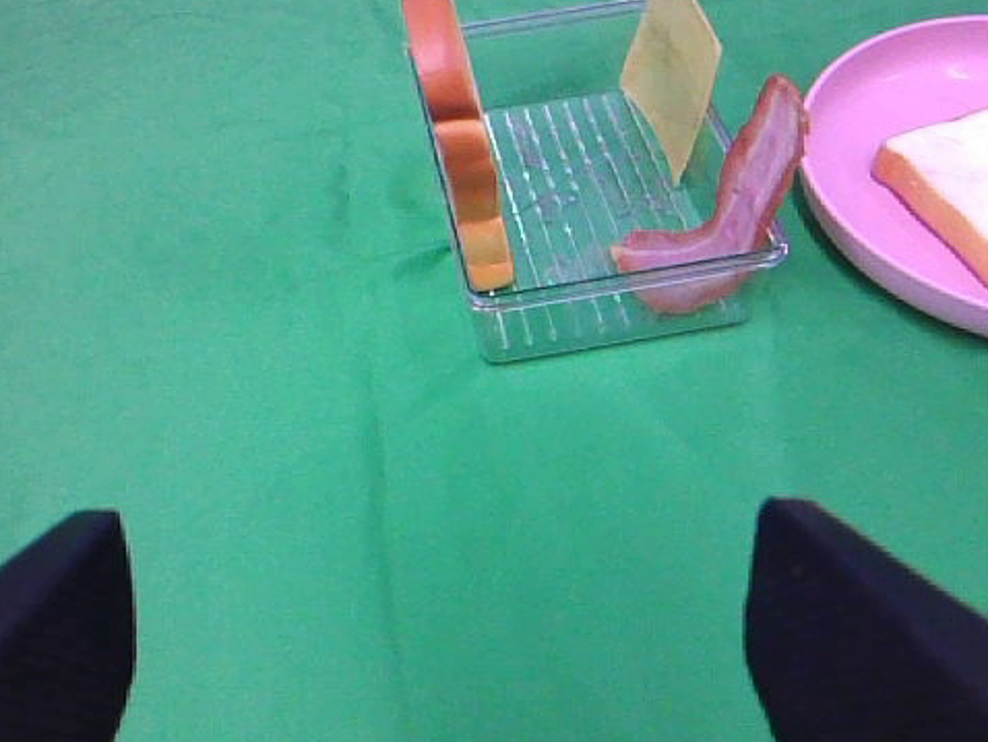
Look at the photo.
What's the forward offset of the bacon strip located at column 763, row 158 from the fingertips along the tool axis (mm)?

317 millimetres

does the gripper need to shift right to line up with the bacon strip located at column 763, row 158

yes

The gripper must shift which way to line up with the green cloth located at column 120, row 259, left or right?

left

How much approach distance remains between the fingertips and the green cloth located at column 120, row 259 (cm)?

38.2 centimetres

